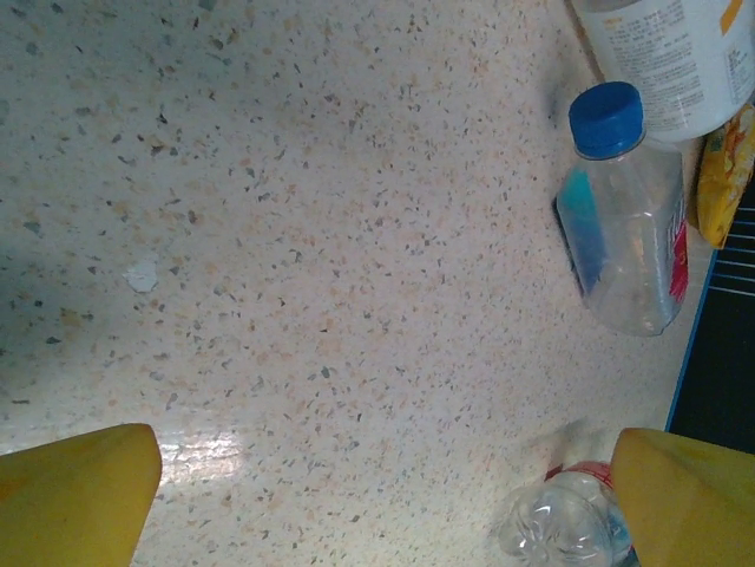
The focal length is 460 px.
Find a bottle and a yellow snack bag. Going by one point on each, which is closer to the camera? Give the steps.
Bottle: at (619, 201), depth ≈ 22.4 cm
Yellow snack bag: at (729, 147), depth ≈ 41.2 cm
Compare the depths: 22.4 < 41.2
Answer: bottle
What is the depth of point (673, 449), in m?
0.08
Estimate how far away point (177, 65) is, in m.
0.11
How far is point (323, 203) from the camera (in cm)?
15.1
